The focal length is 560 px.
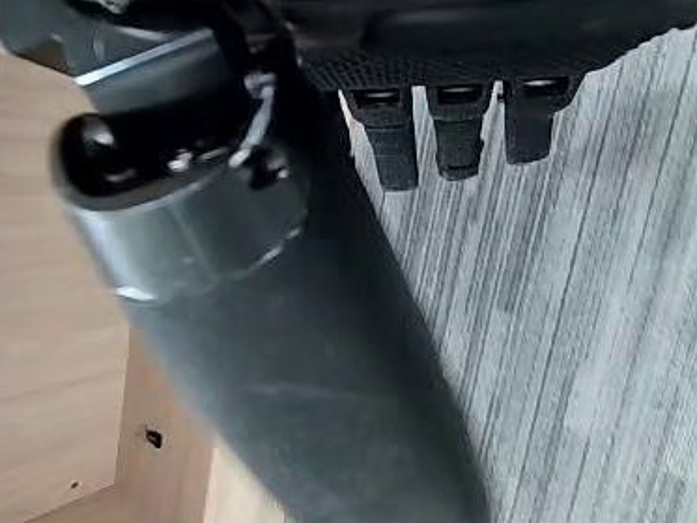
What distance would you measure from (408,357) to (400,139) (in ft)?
0.269

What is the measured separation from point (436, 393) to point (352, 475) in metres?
0.015

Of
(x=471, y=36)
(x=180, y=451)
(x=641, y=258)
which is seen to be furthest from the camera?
(x=180, y=451)

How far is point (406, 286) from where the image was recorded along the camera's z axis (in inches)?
3.04

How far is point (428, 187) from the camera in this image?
671 millimetres

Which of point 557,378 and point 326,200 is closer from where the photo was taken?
point 326,200

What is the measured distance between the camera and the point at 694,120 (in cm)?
49.4

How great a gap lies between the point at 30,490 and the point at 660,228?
922mm

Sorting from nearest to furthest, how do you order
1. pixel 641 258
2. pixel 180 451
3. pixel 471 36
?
1. pixel 471 36
2. pixel 641 258
3. pixel 180 451

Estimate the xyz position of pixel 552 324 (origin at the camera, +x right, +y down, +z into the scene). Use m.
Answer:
(0.221, 0.068, 0.599)

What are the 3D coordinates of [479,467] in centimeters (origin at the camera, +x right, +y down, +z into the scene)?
(1.9, 3.0, 8.4)

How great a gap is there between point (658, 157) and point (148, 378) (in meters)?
0.783

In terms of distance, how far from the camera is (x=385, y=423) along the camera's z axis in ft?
0.230

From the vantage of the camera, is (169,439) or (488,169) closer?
(488,169)

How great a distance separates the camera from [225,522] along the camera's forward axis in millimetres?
833

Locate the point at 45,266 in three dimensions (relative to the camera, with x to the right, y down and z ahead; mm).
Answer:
(-391, 4, 779)

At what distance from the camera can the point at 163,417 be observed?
905mm

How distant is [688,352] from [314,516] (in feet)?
1.832

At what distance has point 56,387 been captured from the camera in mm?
878

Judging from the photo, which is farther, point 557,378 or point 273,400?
point 557,378

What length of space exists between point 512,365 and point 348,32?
0.618m

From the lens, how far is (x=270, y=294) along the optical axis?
0.201ft

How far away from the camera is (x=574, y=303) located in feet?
1.911
